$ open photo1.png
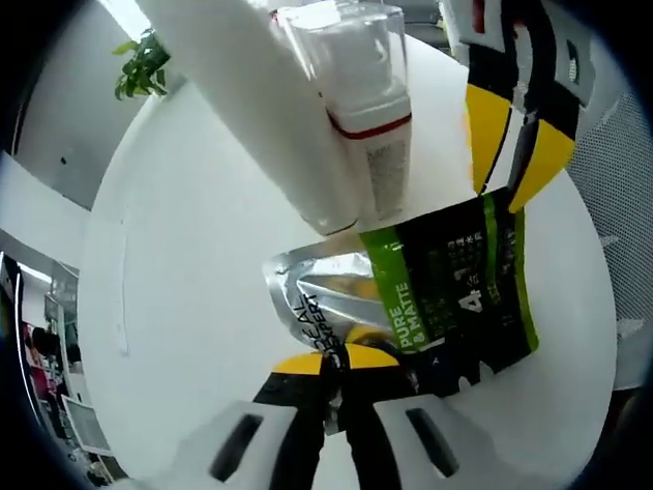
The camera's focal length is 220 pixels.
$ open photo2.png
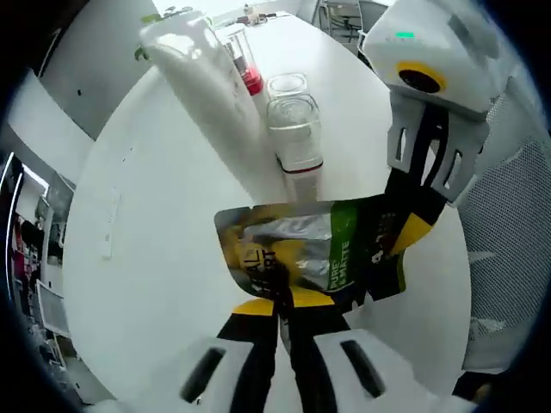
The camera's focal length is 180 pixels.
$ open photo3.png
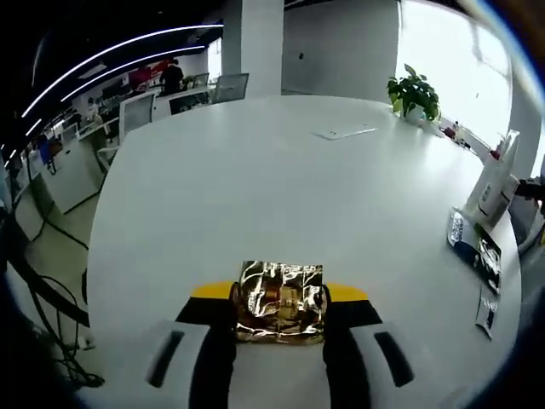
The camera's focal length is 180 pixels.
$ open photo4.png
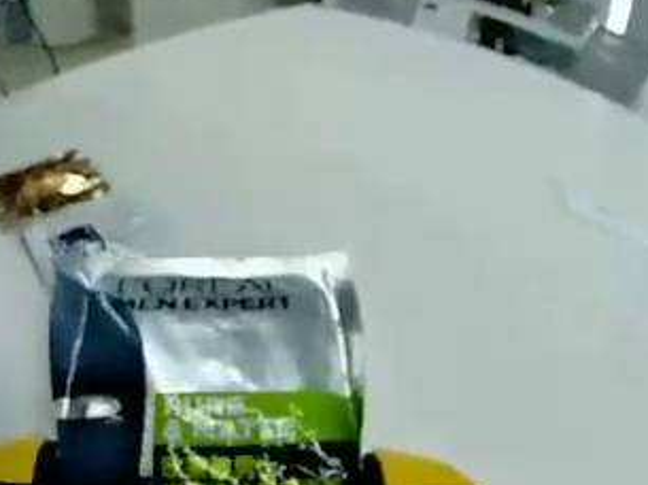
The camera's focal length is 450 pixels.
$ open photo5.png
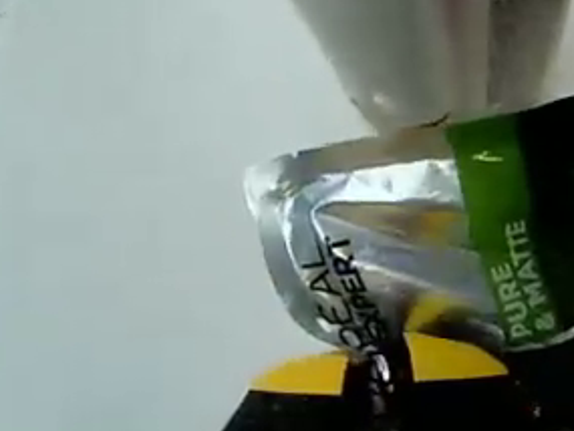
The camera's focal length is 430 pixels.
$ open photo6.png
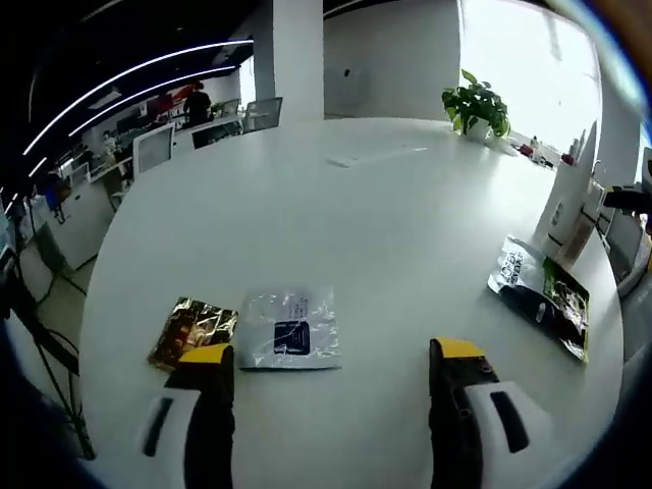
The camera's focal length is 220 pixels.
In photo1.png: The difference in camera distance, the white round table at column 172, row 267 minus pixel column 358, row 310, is 2.8 in.
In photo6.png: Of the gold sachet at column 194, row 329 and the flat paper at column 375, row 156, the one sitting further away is the flat paper.
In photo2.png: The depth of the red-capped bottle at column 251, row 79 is 3.7 in.
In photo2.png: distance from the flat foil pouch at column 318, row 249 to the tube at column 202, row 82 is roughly 3.9 in
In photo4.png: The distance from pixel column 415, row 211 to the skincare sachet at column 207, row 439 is 6.8 in.
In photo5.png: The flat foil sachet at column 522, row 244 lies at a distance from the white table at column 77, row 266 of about 7.8 in.
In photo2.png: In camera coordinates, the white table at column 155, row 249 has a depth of 8.1 in.
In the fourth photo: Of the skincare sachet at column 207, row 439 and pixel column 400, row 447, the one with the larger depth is pixel column 400, row 447.
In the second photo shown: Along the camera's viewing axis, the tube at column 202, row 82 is 1.6 in out.
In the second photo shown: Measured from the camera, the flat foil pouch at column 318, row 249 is 4.0 in away.
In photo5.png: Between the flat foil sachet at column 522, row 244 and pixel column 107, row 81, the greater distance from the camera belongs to pixel column 107, row 81.
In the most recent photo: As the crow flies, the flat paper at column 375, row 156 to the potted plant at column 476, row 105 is 29.3 in.
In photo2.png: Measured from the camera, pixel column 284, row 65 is 12.6 in away.
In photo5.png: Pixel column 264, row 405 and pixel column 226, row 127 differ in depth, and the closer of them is pixel column 264, row 405.
